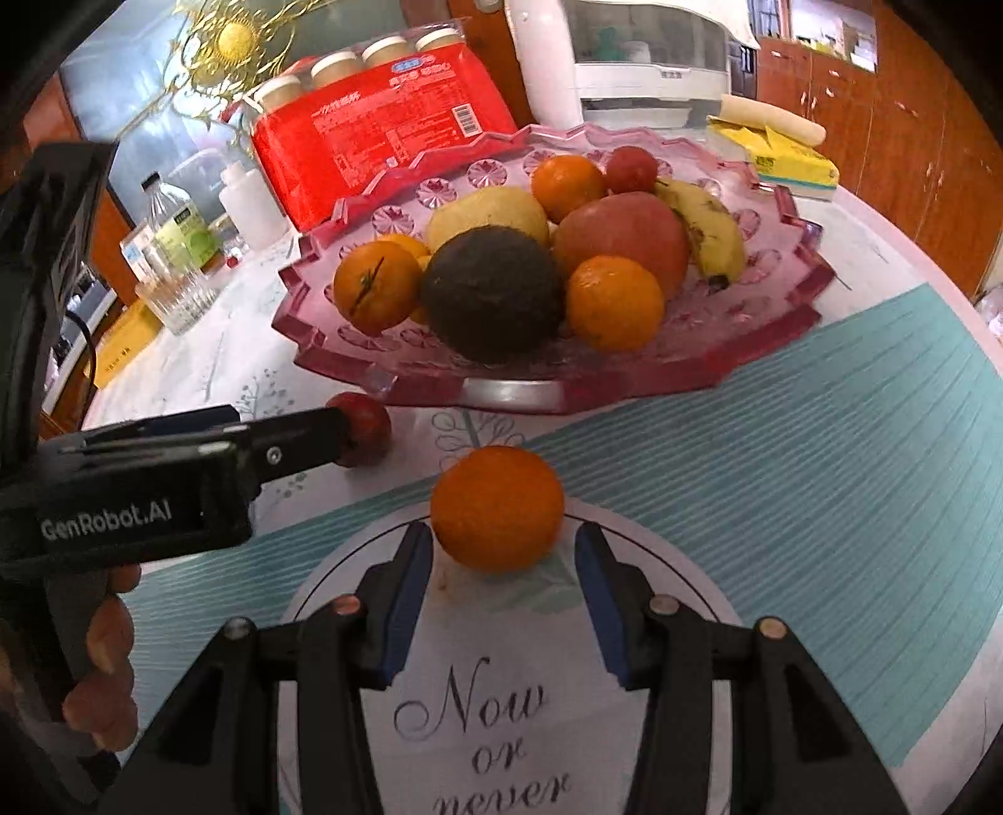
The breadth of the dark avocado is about 5.2 cm.
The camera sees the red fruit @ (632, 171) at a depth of 15.9 cm.
